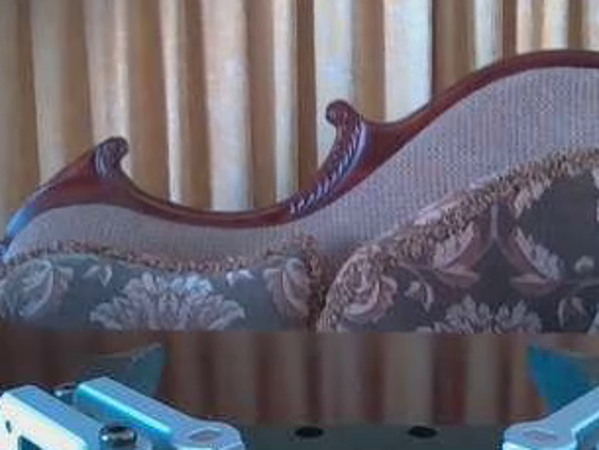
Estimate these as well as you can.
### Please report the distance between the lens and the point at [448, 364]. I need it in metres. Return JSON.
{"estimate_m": 0.58}

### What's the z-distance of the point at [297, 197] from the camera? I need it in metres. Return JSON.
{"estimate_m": 1.86}

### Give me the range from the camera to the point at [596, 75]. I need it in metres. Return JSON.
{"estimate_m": 1.71}

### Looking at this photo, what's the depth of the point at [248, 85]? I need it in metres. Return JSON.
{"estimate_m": 2.33}

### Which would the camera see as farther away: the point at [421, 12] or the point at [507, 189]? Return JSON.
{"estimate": "point at [421, 12]"}

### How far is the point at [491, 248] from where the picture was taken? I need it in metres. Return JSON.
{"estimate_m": 1.53}

